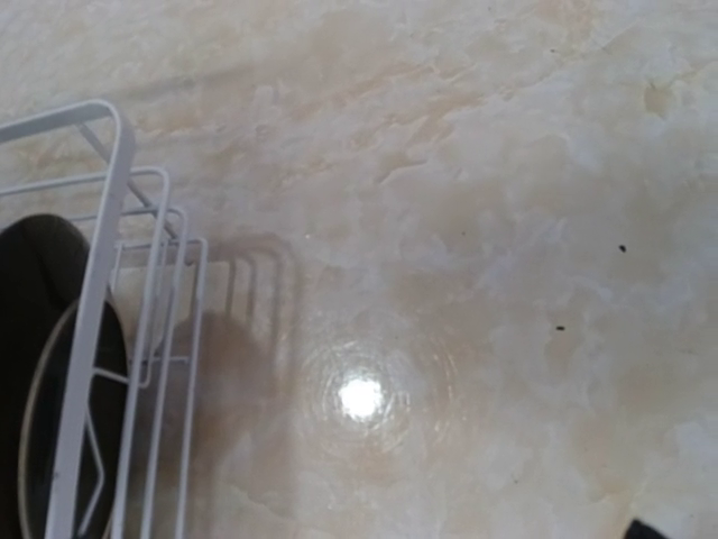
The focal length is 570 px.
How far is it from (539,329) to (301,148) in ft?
0.519

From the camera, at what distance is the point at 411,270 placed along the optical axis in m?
0.269

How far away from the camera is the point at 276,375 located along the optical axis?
26.8 centimetres

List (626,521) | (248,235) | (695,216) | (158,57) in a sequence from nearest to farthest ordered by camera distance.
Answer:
1. (626,521)
2. (695,216)
3. (248,235)
4. (158,57)

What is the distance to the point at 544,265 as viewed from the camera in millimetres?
252

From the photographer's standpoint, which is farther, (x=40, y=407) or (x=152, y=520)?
(x=152, y=520)

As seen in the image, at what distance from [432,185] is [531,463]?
0.138 m

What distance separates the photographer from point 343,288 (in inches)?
10.81

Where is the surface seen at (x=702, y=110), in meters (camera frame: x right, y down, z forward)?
(0.176, -0.080, 0.256)

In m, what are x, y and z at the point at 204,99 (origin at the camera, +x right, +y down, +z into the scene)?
(-0.093, -0.106, 0.343)

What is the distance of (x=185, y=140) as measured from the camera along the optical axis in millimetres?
335

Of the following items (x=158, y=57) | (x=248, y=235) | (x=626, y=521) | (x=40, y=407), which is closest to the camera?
(x=40, y=407)

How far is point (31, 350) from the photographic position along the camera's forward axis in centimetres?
15.0

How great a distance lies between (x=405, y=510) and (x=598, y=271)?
0.135m

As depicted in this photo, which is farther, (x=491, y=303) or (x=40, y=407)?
(x=491, y=303)

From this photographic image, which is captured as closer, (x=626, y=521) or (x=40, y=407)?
(x=40, y=407)

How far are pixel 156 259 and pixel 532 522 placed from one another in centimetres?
18.5

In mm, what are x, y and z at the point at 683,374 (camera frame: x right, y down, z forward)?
(140, 44, 220)

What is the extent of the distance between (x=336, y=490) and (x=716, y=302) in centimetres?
18.7

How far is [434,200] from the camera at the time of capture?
0.912ft

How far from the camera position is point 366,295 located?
270mm

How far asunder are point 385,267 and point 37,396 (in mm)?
167

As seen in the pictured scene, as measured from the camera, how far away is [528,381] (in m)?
0.237
